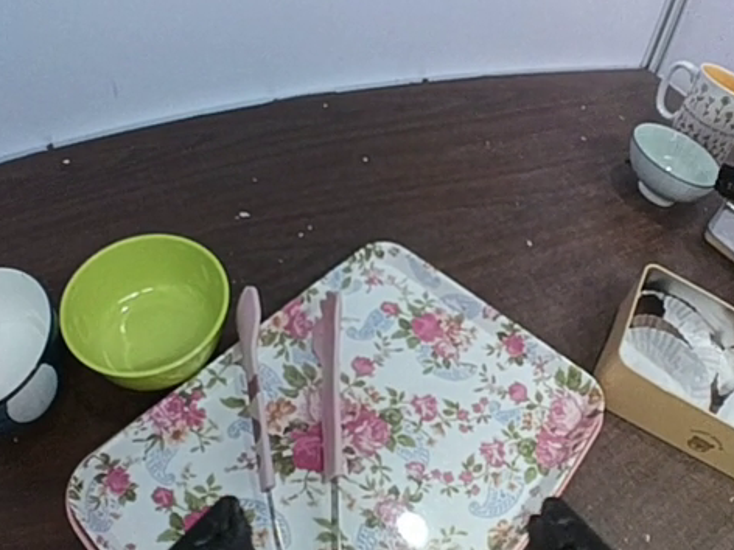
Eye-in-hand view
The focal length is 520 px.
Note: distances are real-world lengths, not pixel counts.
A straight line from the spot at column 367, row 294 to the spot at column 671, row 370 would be 24.5cm long.
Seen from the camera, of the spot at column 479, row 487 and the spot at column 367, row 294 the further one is the spot at column 367, row 294.
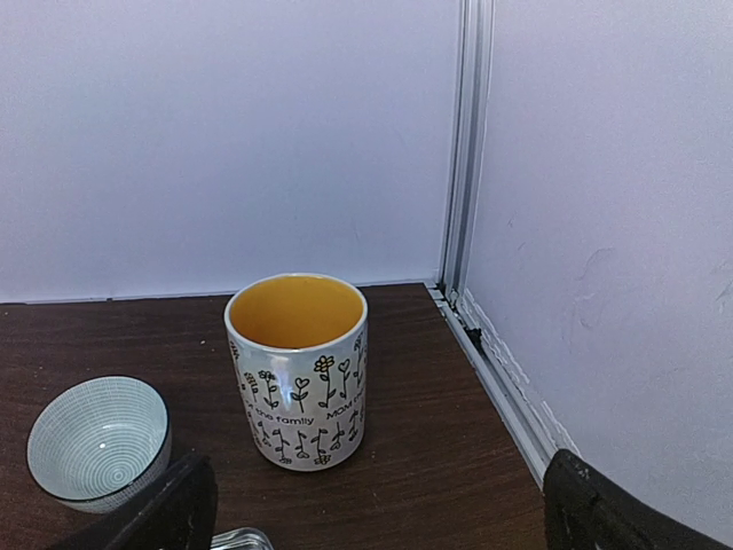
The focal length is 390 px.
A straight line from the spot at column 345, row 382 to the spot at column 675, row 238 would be 22.8cm long.
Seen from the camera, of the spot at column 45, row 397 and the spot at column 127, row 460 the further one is the spot at column 45, row 397.
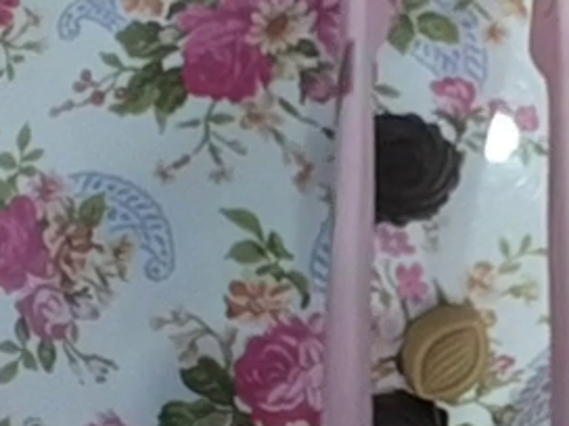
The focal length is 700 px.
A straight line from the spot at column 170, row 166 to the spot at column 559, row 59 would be 11.2cm long.
